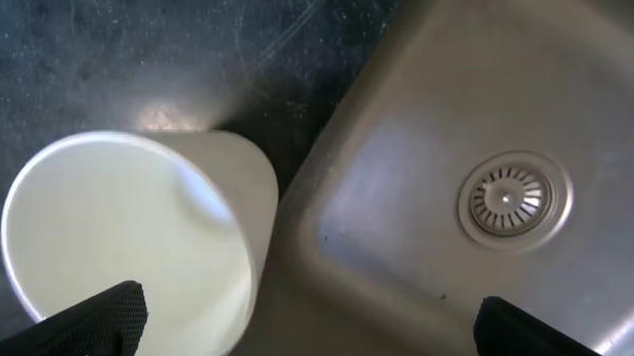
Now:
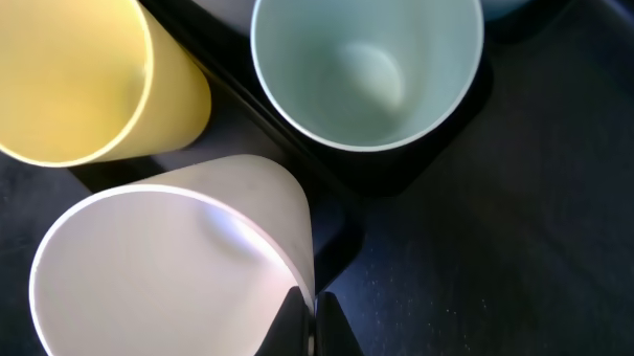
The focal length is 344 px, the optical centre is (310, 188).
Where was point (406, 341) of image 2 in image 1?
out of view
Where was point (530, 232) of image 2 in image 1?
out of view
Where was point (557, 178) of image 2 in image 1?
out of view
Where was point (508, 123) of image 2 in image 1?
out of view
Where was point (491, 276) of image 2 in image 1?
out of view
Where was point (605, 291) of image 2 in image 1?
out of view
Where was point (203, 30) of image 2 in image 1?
out of view
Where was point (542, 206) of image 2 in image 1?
out of view
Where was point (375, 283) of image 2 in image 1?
out of view
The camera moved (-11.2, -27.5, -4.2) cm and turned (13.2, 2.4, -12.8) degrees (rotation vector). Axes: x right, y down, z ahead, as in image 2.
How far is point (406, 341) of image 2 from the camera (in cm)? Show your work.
In image 1: out of view, so can't triangulate
Depth by eye ≈ 19.8 cm
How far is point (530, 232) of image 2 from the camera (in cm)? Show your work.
In image 1: out of view, so can't triangulate
Depth by eye ≈ 18.8 cm
